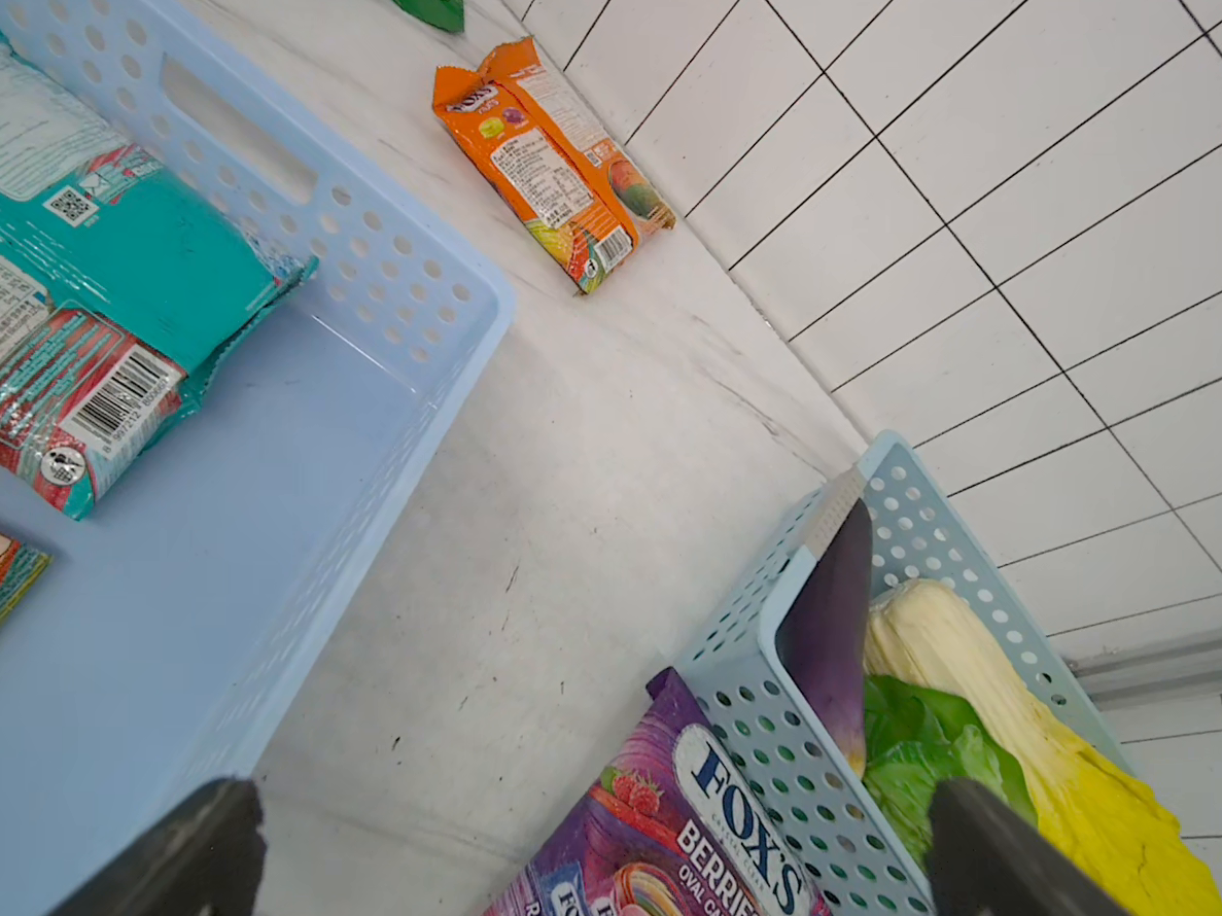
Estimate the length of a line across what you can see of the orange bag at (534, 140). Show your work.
Physical span ≈ 14.8 cm
Opposite edges: (478, 71), (627, 253)
Span in the image = √((627 - 478)² + (253 - 71)²) = 235 px
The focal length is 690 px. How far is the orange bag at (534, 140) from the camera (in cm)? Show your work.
Distance = focal length · physical span / span in the image = 690 · 14.8 / 235 = 43.5 cm
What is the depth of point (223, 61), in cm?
26.2
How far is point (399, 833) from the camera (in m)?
0.259
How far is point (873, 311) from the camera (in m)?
0.560
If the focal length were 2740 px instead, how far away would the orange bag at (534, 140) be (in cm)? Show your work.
Distance = focal length · physical span / span in the image = 2740 · 14.8 / 235 = 172.6 cm
